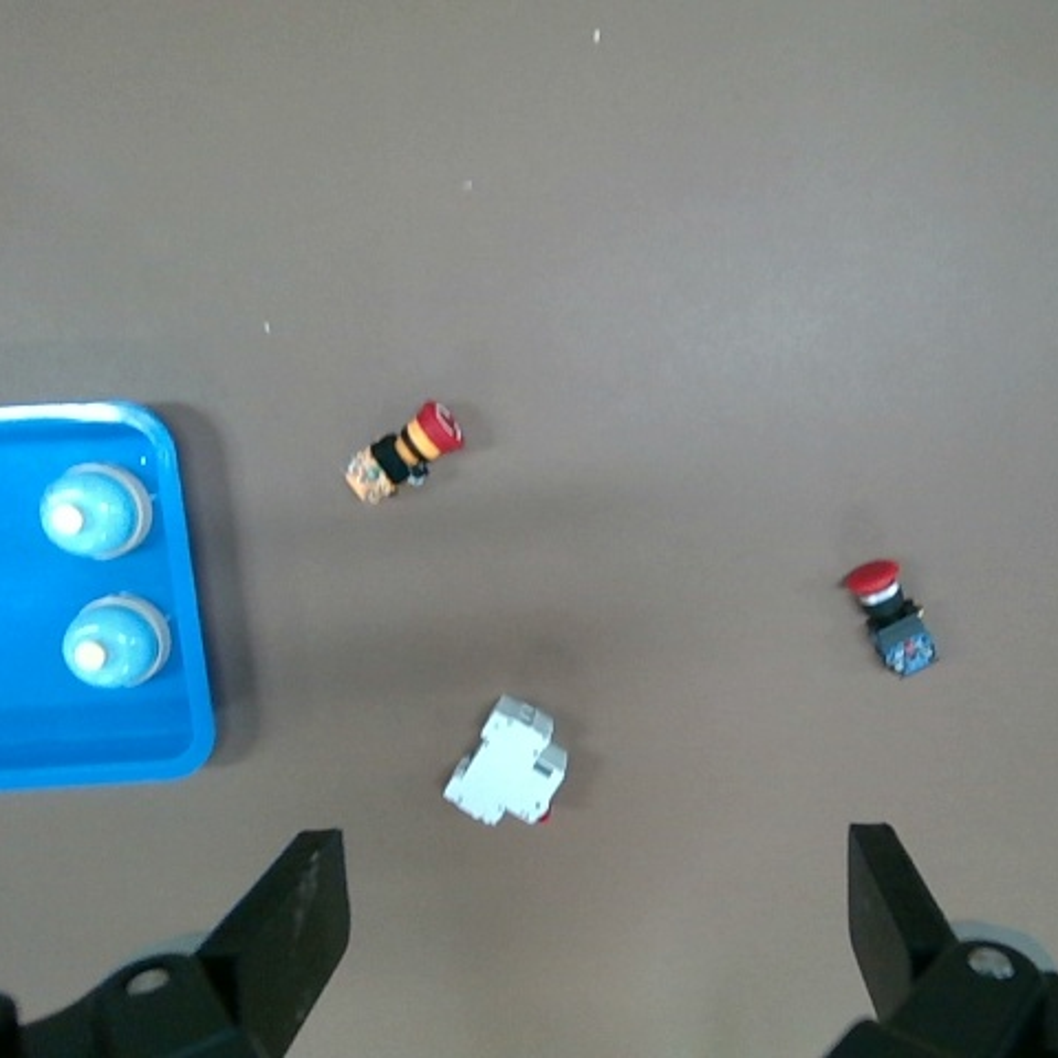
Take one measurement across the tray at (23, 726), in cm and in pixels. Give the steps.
Actual size ≈ 26.4 cm
Opposite edges: (78, 404), (78, 783)
Apparent size = 783 - 404 = 379 px
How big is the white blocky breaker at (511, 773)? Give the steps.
Actual size ≈ 8.6 cm
Opposite edges: (484, 823), (544, 715)
Apparent size = sqrt((544 - 484)^2 + (823 - 715)^2) = 124 px
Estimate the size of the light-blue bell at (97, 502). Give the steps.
Actual size ≈ 6.2 cm
Opposite edges: (87, 556), (105, 465)
Apparent size = sqrt((105 - 87)^2 + (556 - 465)^2) = 93 px
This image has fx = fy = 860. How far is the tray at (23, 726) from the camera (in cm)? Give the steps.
Depth = focal length * actual size / apparent size = 860 * 26.4 / 379 = 59.9 cm
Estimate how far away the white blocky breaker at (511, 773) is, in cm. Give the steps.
Depth = focal length * actual size / apparent size = 860 * 8.6 / 124 = 59.6 cm
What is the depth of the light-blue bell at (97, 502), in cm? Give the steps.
Depth = focal length * actual size / apparent size = 860 * 6.2 / 93 = 57.3 cm
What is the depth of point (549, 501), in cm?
60.2
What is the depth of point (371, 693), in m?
0.621
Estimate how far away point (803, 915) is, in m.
0.656
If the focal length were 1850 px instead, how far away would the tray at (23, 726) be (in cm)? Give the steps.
Depth = focal length * actual size / apparent size = 1850 * 26.4 / 379 = 128.9 cm
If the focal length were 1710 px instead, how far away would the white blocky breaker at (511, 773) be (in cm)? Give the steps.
Depth = focal length * actual size / apparent size = 1710 * 8.6 / 124 = 118.6 cm
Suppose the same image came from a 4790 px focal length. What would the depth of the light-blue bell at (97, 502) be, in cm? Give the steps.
Depth = focal length * actual size / apparent size = 4790 * 6.2 / 93 = 319.3 cm
